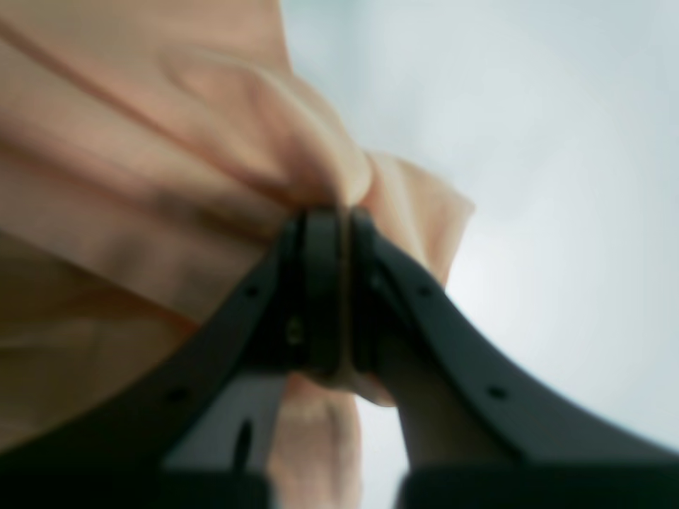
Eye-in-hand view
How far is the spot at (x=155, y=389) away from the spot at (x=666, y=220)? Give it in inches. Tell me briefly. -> About 10.6 in.
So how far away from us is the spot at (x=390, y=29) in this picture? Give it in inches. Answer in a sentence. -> That's 6.6 in.
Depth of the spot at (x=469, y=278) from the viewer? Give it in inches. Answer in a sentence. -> That's 7.8 in.
